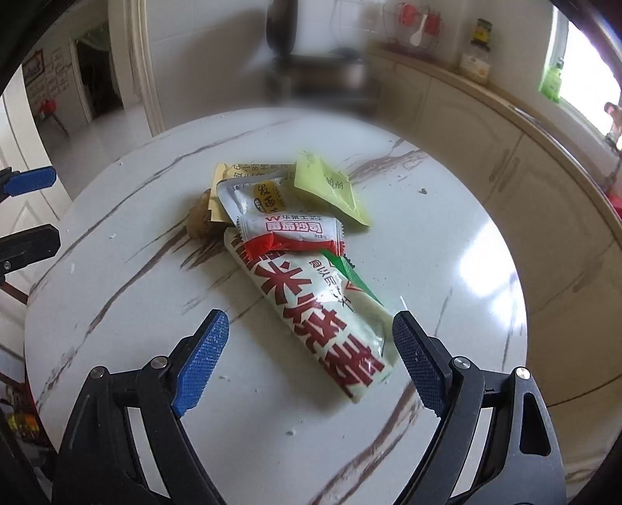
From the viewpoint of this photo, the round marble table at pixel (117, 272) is 0.153 metres away.
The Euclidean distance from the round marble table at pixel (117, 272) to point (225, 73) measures 0.946 metres.
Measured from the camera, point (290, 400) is 0.112 metres away.
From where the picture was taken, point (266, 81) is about 0.800 metres away.
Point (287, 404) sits 0.110 metres from the camera.
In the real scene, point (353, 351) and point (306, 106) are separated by 0.836 metres, point to point.
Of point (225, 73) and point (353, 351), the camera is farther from point (225, 73).
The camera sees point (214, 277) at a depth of 0.157 metres.
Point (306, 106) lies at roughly 0.734 metres from the camera.
